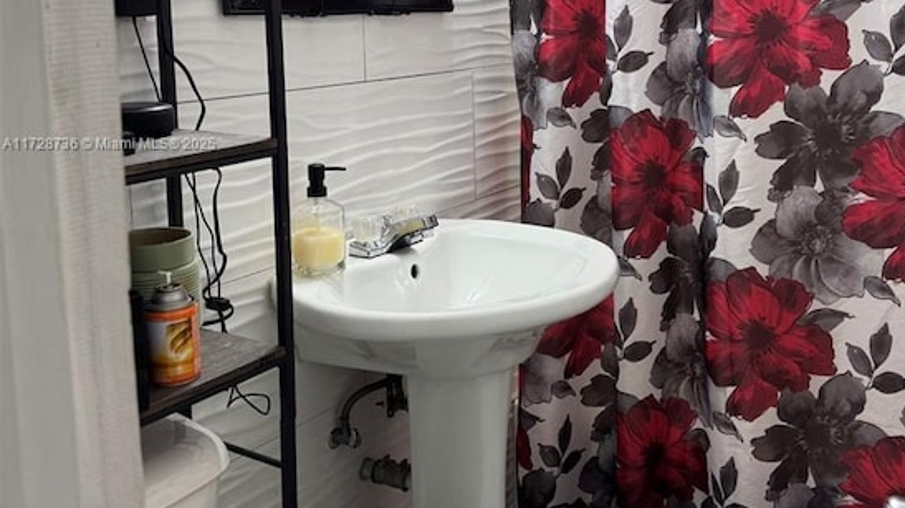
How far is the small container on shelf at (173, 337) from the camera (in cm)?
122.9
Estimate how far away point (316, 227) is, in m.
1.669
